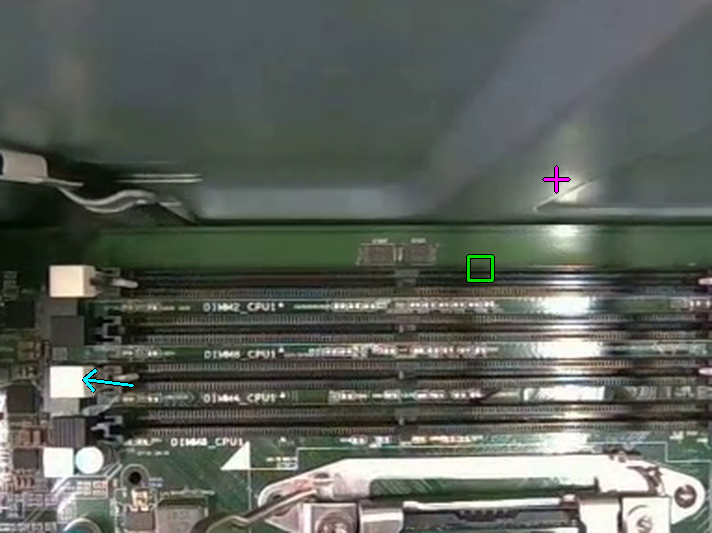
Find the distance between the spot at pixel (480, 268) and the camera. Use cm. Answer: 17.1 centimetres
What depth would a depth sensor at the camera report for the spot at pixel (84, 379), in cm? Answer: 14.5 centimetres
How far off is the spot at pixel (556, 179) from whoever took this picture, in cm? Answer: 13.7 centimetres
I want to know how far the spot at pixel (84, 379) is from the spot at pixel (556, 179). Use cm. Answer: 9.9 centimetres
